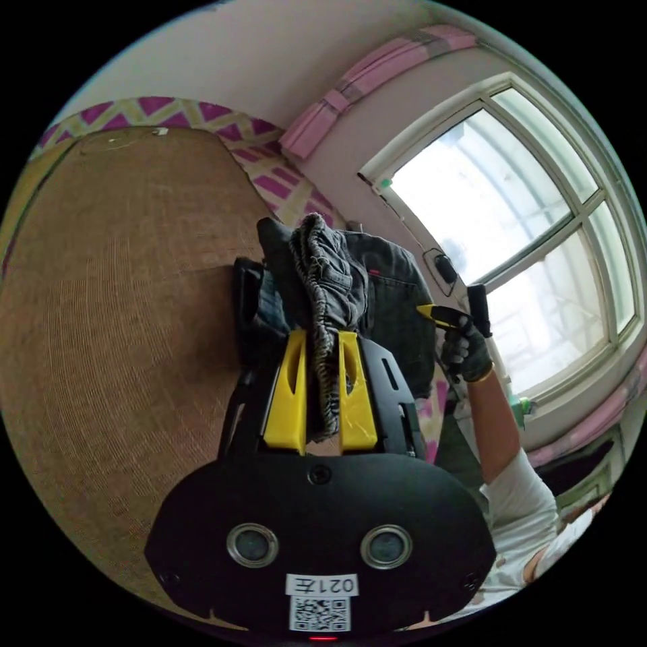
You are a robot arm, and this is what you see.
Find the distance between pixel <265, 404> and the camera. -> ~7.2 centimetres
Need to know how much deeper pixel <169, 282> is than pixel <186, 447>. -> ~8.0 centimetres
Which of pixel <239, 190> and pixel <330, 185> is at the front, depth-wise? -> pixel <239, 190>
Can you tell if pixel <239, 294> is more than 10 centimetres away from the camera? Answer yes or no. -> yes
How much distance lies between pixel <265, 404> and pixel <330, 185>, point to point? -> ~136.5 centimetres
